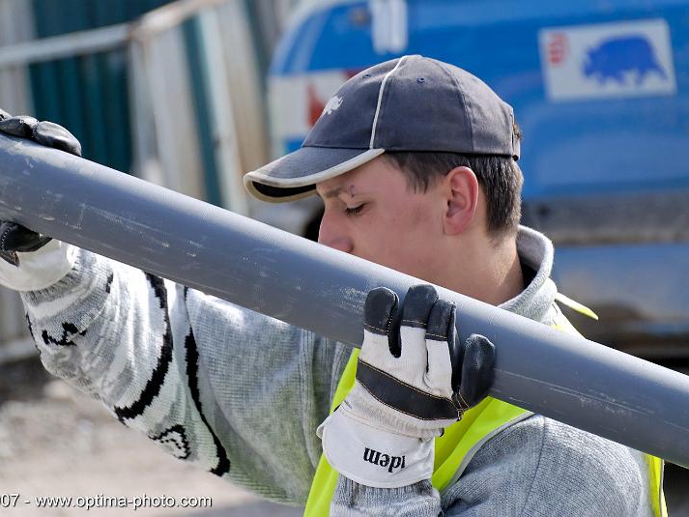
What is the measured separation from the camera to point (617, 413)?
326 cm

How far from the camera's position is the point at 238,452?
182 inches

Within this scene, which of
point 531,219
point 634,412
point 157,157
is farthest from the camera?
point 157,157

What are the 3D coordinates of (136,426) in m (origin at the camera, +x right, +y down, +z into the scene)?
(-0.40, 0.32, 4.42)

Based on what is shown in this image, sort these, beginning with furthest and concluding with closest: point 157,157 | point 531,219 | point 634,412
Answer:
point 157,157, point 531,219, point 634,412

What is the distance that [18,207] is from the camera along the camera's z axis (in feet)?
11.5

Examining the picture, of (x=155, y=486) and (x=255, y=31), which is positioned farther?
(x=255, y=31)

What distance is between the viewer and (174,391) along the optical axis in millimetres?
4390

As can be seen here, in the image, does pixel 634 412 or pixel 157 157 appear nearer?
pixel 634 412

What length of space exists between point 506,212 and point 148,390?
75cm

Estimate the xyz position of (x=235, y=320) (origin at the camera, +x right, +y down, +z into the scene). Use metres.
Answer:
(-0.21, 0.12, 4.55)

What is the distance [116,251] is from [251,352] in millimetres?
1052

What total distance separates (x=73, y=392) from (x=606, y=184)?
4676 mm

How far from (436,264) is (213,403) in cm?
70

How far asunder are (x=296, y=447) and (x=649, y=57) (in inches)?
149

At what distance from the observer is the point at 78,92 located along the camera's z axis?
44.7 ft

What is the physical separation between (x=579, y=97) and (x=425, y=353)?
4.97 metres

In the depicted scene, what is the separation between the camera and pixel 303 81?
9.00m

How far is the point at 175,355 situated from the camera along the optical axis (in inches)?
174

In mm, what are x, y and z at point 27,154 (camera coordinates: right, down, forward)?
(-483, -159, 3528)

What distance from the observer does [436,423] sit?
343cm

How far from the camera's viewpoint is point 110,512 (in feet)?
30.7

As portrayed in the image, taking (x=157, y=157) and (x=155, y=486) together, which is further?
(x=157, y=157)
